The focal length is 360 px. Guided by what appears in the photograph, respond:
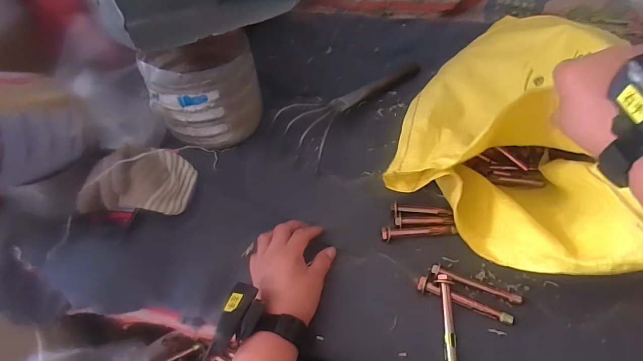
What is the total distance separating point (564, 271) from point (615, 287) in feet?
0.565

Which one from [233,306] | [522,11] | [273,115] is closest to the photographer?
[233,306]

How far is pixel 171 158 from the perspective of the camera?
1.653ft

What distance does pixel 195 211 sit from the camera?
0.497 metres

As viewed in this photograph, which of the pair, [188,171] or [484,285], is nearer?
[484,285]

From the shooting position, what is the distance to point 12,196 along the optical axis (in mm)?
486

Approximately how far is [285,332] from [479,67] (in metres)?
0.450

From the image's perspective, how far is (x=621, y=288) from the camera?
0.422 meters

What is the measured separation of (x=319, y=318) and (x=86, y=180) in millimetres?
364

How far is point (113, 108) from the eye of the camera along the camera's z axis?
0.610m

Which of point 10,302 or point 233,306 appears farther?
point 10,302

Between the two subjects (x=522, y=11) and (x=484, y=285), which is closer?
(x=484, y=285)

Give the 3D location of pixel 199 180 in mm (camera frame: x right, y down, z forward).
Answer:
(-176, 0, 515)

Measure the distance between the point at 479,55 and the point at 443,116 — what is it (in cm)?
12.1

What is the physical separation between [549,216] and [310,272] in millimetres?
276

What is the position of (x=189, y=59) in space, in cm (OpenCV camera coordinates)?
(-22.0, -20.2, 59.7)

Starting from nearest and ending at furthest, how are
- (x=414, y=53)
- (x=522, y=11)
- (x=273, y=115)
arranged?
(x=273, y=115) < (x=414, y=53) < (x=522, y=11)

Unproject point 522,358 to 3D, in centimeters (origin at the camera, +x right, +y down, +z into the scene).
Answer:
(21.6, 19.1, 38.4)

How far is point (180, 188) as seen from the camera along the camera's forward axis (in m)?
0.497

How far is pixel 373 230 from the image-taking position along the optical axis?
0.504 metres

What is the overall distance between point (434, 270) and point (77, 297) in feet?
1.461

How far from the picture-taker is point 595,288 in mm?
426

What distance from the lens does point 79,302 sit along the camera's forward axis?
451 millimetres
